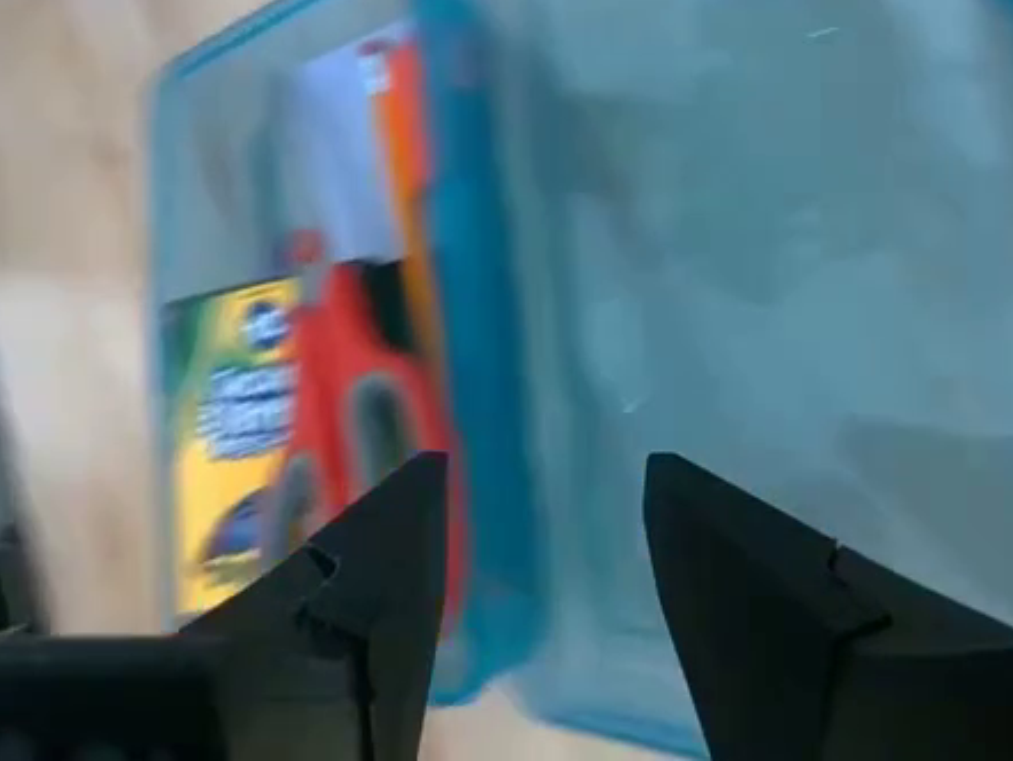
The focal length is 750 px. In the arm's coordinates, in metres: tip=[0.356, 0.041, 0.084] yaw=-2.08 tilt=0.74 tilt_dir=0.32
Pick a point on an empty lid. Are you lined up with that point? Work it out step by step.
Empty lid: pixel (791, 280)
Spot straight below the gripper: (741, 468)
Offset right in the picture: about 0.014 m
Offset up in the picture: about 0.046 m
Picture right, in the arm's axes = (cos(yaw), sin(yaw)) = (cos(-2.08), sin(-2.08)) = (-0.487, -0.873)
Picture up, in the arm's axes = (-sin(yaw), cos(yaw)) = (0.873, -0.487)
Move = offset right * picture right + offset up * picture up = 0.014 * (-0.487, -0.873) + 0.046 * (0.873, -0.487) = (0.033, -0.035) m
New position = tip + move = (0.356, 0.041) + (0.033, -0.035) = (0.389, 0.006) m
Length of the move = sqrt(0.033^2 + (-0.035)^2) = 0.048 m
Lined up (within 0.02 m)? 0.048 >= 0.02, so no
